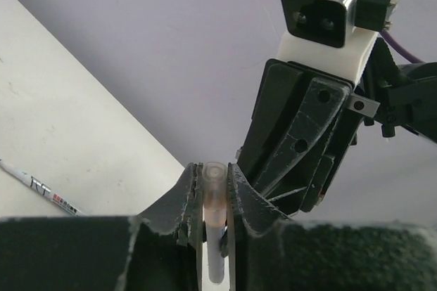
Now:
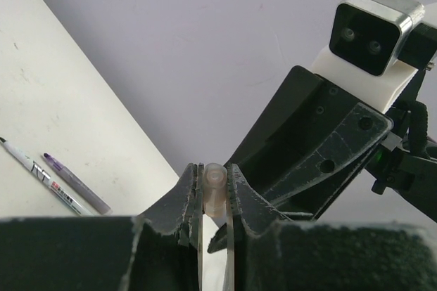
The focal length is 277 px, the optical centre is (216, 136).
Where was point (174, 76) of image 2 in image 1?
[168, 68]
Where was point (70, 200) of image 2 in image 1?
[74, 210]
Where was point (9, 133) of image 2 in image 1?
[3, 151]
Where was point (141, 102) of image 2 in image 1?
[139, 99]
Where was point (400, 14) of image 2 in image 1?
moved
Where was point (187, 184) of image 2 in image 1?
on the gripper
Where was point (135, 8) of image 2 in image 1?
[118, 2]
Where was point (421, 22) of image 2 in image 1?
moved
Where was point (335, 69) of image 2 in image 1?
moved
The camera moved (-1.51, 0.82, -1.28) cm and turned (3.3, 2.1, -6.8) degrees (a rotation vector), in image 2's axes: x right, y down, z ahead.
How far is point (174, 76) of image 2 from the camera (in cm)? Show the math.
Match in image 1: (168, 68)
Lens distortion: small
Corrected for the turn = (168, 68) rotated by (-3.3, -2.1, 6.8) degrees = (166, 79)
Shift in x = 166 - 174 = -8 px, too small to triangulate
Depth ≈ 57.1 cm
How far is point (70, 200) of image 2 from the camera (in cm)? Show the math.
Match in image 1: (74, 210)
Lens distortion: small
Corrected for the turn = (74, 210) rotated by (-3.3, -2.1, 6.8) degrees = (49, 210)
Shift in x = 49 - 70 = -21 px
Pixels from centre = 49 - 216 = -167 px
Depth = (focal length * move right - pixels from centre * move ahead) / shift = (277 * (-1.51) - (-167) * (-1.28)) / (-21) = (-418.27 - 213.76) / (-21) = -632.03 / (-21) = 30.1 cm
